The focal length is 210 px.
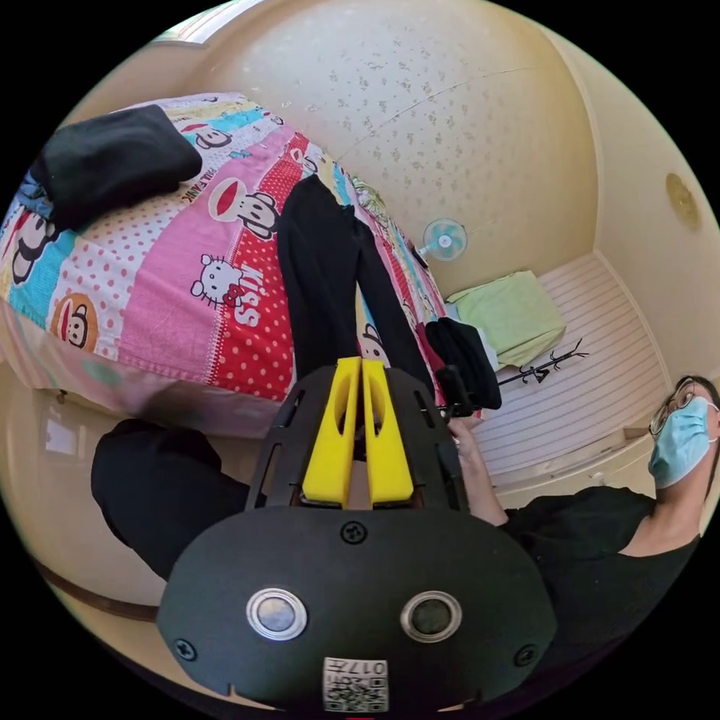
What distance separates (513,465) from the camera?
6.849ft

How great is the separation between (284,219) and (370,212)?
96.6 centimetres

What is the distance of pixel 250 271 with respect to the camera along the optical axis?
296 millimetres

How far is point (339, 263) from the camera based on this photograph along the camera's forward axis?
0.508m

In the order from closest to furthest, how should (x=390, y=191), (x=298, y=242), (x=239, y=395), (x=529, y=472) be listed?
1. (x=239, y=395)
2. (x=298, y=242)
3. (x=390, y=191)
4. (x=529, y=472)

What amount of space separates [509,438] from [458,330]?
7.608ft

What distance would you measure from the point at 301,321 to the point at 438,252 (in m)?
1.660

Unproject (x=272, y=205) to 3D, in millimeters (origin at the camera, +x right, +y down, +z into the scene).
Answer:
(-218, -382, 428)

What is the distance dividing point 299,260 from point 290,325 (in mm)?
144

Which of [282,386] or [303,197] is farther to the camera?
[303,197]

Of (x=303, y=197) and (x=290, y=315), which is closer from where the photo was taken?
(x=290, y=315)

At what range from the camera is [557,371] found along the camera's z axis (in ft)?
6.148

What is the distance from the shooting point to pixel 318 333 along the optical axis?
1.185 ft

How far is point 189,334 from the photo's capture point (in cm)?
20.2

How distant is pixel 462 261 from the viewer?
201.7 cm

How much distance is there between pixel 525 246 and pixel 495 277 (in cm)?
54.7

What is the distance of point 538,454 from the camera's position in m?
1.911

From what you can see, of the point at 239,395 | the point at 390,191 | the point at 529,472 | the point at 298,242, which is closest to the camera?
the point at 239,395

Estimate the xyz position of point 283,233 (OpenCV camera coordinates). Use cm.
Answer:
(-15.7, -25.8, 37.9)

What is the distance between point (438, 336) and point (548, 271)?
9.038 feet

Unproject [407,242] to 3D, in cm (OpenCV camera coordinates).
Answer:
(40.0, -99.4, 164.6)

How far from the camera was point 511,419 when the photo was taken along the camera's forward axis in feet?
7.352

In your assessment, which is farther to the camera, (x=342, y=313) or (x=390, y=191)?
(x=390, y=191)
